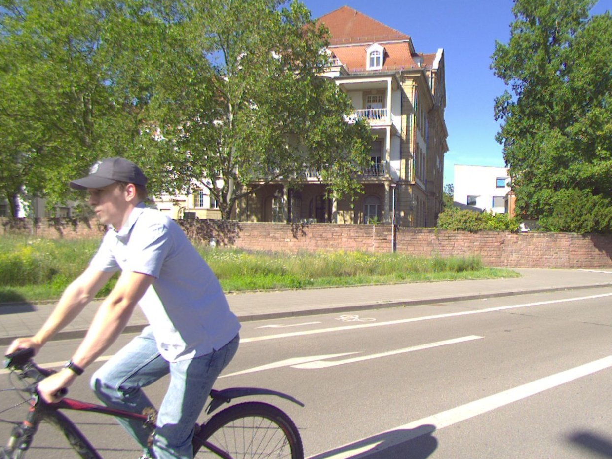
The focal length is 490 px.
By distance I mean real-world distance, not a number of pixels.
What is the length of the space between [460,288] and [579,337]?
7649 millimetres

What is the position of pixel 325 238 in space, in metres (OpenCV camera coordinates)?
(1.25, 0.55, 30.73)

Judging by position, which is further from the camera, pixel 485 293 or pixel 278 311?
pixel 485 293

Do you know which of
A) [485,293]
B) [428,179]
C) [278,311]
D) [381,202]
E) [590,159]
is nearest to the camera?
[278,311]

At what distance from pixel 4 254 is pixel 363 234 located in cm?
2081

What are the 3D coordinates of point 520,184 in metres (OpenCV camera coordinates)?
(24.16, -4.90, 53.48)

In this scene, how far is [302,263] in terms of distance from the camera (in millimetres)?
16843

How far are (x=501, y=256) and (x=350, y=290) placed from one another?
1891 centimetres

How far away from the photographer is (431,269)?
66.6 feet

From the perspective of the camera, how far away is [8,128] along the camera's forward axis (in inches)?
1438

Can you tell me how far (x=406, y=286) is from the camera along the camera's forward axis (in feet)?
50.7

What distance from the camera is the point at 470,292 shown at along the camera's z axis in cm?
1454

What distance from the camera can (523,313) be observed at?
36.2ft

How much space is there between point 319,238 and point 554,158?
58.3ft

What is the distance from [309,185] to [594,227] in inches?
929

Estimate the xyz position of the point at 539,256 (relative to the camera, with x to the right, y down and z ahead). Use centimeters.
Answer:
(1476, 164, 2985)

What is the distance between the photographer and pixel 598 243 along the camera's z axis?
31.3 m

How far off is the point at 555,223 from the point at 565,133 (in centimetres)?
889

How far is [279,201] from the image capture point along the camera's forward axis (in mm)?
43291

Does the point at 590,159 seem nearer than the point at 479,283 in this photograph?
No

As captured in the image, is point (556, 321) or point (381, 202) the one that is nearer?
point (556, 321)

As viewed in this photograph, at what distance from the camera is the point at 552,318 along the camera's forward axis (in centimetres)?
1016

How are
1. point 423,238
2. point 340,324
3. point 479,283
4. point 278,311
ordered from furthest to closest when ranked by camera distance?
point 423,238 → point 479,283 → point 278,311 → point 340,324
